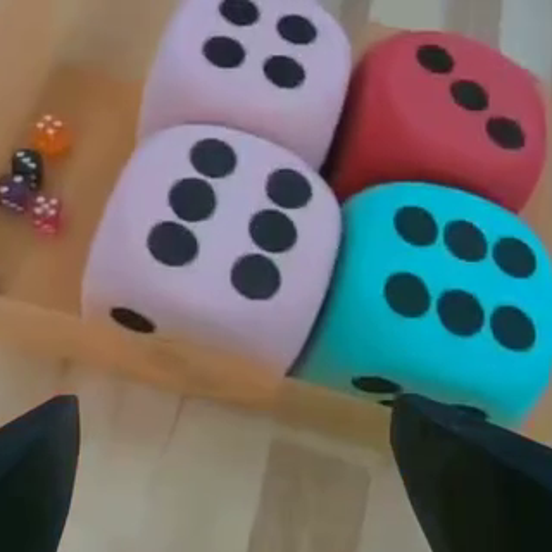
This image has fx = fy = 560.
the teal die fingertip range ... 10.8cm
